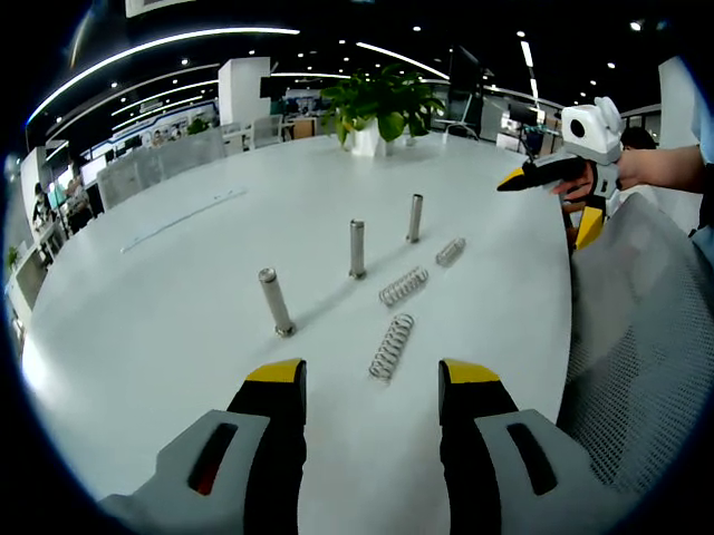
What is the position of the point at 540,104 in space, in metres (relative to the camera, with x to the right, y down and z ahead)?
(4.374, -3.925, 3.693)

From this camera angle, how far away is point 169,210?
38.6cm

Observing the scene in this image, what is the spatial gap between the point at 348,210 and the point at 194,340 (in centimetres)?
27.0

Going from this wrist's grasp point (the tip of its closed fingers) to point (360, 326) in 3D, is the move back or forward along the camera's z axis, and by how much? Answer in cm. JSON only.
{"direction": "forward", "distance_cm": 6.4}

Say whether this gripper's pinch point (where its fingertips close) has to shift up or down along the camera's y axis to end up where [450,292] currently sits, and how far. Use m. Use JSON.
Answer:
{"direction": "up", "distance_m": 0.028}

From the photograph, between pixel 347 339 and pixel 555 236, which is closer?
pixel 347 339

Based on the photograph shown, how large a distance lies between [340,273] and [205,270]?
161mm

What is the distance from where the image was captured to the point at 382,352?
15.8 cm

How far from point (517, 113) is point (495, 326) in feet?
18.10

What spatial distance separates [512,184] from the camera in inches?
10.36

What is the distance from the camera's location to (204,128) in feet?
7.22

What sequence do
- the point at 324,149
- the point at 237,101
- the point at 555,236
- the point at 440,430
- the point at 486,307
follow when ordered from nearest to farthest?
the point at 440,430 → the point at 486,307 → the point at 555,236 → the point at 324,149 → the point at 237,101

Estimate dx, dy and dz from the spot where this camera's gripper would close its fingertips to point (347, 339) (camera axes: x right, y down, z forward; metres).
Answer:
(-0.017, 0.000, 0.054)

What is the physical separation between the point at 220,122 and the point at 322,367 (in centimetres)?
582.1

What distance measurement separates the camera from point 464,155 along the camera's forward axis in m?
0.83

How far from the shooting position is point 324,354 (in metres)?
0.16

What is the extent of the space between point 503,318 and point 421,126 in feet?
2.09

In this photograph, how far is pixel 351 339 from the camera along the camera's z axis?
16.9 cm

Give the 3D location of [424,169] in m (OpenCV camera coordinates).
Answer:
(0.150, -0.232, 0.563)

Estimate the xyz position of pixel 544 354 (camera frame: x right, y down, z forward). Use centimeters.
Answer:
(15.1, 8.0, 14.5)

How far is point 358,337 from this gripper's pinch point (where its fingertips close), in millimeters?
56

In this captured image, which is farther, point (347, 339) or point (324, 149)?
point (324, 149)

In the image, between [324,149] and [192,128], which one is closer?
[324,149]

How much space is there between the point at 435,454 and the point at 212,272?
26.7 centimetres

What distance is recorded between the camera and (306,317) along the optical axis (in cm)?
18.5

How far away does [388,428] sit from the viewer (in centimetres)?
11.4

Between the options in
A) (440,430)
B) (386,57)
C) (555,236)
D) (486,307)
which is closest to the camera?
(440,430)
